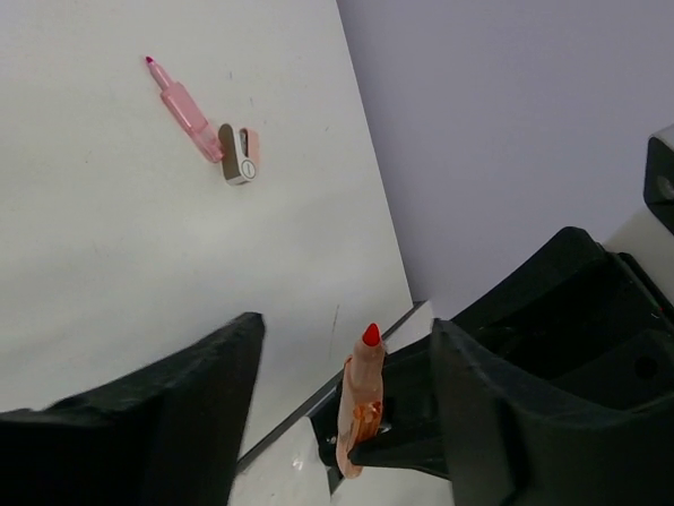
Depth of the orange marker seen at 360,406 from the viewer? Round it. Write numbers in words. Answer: seven inches
